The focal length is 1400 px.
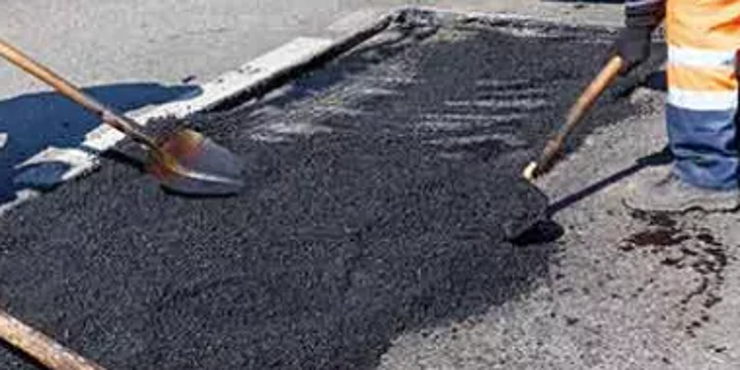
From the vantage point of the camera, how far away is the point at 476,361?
3.40 meters

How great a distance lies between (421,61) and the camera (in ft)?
19.2

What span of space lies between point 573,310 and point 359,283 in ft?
1.85

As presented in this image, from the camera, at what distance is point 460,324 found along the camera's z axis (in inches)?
141

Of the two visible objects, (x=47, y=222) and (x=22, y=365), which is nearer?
(x=22, y=365)

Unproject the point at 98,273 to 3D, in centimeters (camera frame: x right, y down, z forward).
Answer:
(-74, 24, 380)

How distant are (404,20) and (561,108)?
151cm

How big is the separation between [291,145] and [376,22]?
1736 millimetres

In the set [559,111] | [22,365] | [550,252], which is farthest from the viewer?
[559,111]

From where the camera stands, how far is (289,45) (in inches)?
238

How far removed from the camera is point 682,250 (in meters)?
4.05

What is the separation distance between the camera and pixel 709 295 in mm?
3753

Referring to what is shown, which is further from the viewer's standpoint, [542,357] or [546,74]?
[546,74]

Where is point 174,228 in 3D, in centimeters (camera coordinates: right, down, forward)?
(-57, 13, 410)

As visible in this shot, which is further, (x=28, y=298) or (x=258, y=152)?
(x=258, y=152)

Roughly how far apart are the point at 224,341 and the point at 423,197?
40.4 inches

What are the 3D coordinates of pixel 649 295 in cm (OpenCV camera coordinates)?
(74, 29, 375)

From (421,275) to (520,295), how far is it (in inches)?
10.6

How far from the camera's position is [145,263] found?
3862 mm

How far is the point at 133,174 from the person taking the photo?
14.9 feet

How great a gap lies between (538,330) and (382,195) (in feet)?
2.86

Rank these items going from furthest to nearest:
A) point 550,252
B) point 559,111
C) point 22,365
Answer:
point 559,111, point 550,252, point 22,365

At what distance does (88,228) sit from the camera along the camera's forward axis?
4.11 m
